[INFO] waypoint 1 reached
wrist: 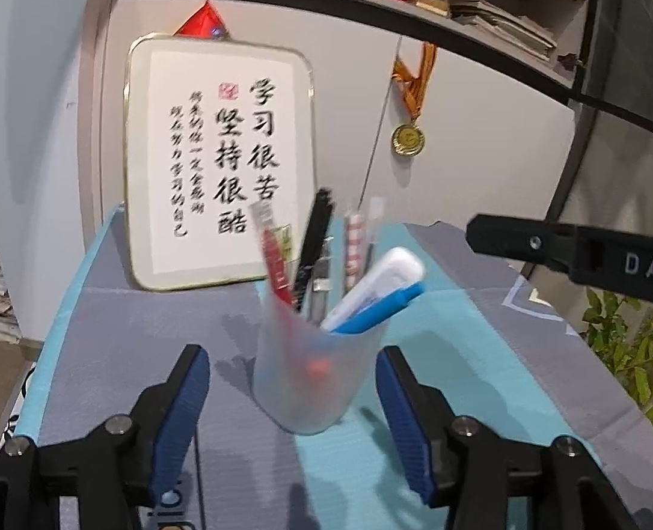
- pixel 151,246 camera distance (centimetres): 30
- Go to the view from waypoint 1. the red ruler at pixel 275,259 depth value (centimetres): 19
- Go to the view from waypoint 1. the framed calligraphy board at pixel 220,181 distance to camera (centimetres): 33
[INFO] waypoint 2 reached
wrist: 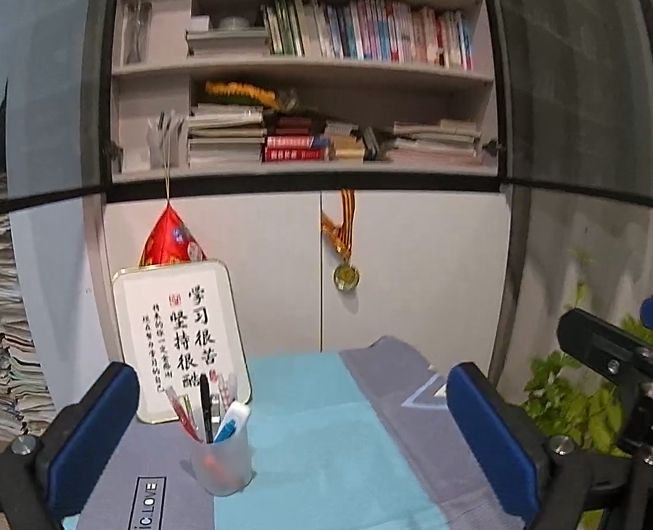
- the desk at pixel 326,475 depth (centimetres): 42
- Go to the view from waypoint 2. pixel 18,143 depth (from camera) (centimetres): 60
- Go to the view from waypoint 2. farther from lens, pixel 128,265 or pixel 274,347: pixel 274,347
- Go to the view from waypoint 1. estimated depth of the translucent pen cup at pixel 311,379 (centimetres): 20
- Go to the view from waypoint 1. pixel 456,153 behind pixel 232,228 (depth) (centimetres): 39
